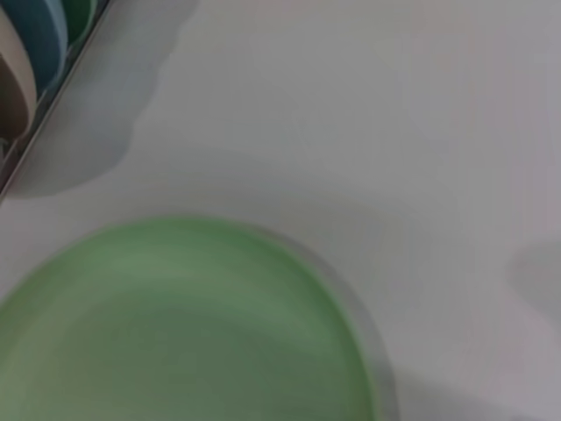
- Is it the case that the spot at (481, 349) lies farther from the camera than the spot at (172, 19)? Write 1 for yes and 0 for no.
= 0
- Is it the case that the spot at (244, 67) lies farther from the camera than the spot at (145, 233)? Write 1 for yes and 0 for no.
= 1
- Is it the case that the spot at (195, 102) lies farther from the camera than the spot at (503, 177)? Write 1 for yes and 0 for no.
= 1
- what depth is the spot at (124, 98) at
(in millimeters)
= 319
- how far is it the spot at (172, 19) to the spot at (145, 233)
(in millimeters)
= 150
- Next, the distance between the spot at (244, 67) and the spot at (124, 98). (in millimeters)
= 75
